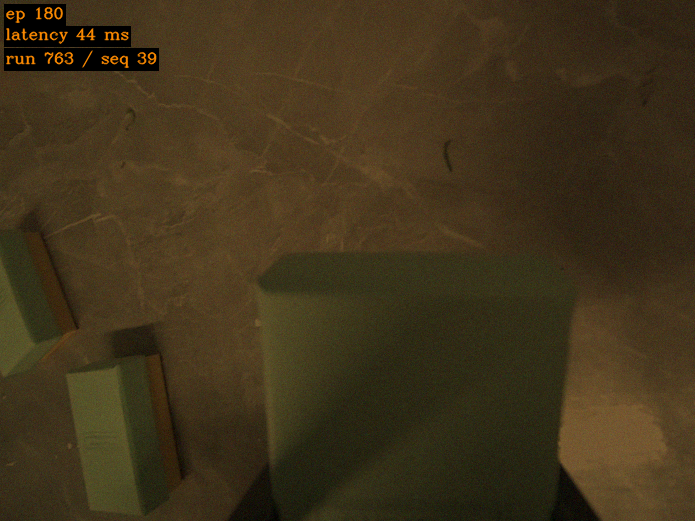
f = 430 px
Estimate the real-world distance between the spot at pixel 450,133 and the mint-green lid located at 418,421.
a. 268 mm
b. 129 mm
b
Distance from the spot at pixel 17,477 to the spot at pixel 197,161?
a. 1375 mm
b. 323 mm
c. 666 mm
b
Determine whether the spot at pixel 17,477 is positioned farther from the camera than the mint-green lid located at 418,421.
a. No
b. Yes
b
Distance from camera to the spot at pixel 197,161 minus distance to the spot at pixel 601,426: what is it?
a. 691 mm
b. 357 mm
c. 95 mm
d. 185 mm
c
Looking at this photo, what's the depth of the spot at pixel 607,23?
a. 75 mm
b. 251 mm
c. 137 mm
c
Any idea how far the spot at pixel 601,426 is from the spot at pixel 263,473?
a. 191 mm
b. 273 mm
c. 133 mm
c
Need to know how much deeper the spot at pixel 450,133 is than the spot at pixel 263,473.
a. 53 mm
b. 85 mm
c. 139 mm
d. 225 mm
b
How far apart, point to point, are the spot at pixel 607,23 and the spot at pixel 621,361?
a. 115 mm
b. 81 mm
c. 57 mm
a
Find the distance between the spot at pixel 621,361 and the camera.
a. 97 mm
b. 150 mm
b
